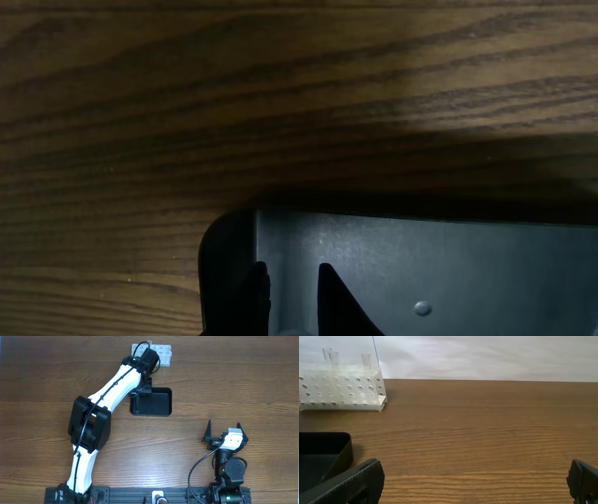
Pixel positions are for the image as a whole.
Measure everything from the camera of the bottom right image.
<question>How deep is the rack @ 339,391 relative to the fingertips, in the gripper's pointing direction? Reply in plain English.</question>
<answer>The axial distance from the jaws to the rack @ 339,391 is 0.311 metres.</answer>
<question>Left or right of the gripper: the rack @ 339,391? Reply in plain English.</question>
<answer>Aligning the TCP with the rack @ 339,391 requires a shift to the left.</answer>
